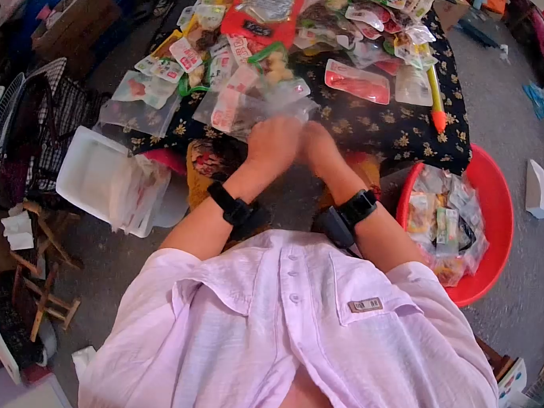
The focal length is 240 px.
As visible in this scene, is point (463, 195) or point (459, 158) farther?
point (463, 195)

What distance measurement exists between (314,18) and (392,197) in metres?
0.716

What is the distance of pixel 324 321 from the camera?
0.202m

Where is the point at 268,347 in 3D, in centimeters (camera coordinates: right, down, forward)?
(-0.6, 11.9, 17.6)

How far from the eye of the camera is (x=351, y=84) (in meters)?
0.428

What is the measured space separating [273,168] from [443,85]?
47.2 centimetres

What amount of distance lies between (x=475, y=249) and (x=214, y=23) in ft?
3.946

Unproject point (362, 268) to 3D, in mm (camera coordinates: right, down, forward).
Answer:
(107, 79, 270)

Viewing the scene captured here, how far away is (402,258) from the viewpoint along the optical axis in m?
0.311

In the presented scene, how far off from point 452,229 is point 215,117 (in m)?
0.922

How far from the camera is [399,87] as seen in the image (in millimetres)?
421

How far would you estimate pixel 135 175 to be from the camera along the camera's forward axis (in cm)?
55.8

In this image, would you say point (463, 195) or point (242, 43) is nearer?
point (242, 43)

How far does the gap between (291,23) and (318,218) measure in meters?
0.390

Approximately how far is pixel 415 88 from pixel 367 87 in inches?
4.31

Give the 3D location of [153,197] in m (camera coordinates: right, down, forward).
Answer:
(-0.328, -0.015, 0.610)

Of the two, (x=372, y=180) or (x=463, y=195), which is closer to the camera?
(x=372, y=180)

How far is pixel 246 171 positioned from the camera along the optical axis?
34.3cm

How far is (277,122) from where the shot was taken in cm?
35.4

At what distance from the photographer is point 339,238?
35.3 cm

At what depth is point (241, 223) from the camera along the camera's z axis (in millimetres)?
364
